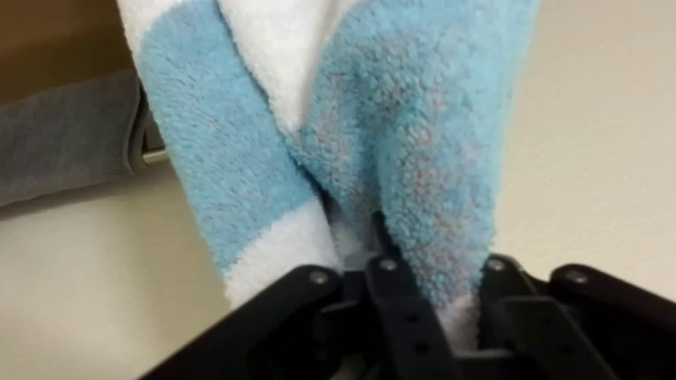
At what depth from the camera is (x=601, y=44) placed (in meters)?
0.59

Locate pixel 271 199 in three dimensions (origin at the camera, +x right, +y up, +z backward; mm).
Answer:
(-20, -3, -151)

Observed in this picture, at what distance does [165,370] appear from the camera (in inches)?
3.47

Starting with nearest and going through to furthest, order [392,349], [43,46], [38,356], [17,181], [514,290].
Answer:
[392,349], [514,290], [38,356], [17,181], [43,46]

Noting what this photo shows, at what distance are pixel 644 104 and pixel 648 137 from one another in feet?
0.14

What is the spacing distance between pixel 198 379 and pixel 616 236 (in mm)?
511

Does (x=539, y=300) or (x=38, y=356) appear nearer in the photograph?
(x=539, y=300)

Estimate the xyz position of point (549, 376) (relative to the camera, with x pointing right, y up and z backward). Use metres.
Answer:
(0.035, -0.031, -0.083)

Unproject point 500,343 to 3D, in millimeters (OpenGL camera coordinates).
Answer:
(36, -34, -108)

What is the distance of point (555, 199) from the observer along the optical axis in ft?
1.72

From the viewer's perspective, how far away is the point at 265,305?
0.11 m

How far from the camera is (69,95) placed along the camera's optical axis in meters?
0.65

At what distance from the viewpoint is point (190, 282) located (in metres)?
0.58

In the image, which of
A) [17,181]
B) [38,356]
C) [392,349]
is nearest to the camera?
[392,349]

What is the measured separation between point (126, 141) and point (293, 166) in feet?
1.62

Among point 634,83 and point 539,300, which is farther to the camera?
point 634,83

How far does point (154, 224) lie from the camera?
61.0 cm

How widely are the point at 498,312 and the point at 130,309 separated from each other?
53.8 cm

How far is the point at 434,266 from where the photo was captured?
130mm

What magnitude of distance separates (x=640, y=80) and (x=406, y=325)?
0.60 m

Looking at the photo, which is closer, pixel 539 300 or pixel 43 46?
pixel 539 300

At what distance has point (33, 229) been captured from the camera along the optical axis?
62.1 cm

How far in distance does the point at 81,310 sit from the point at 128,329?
0.221ft
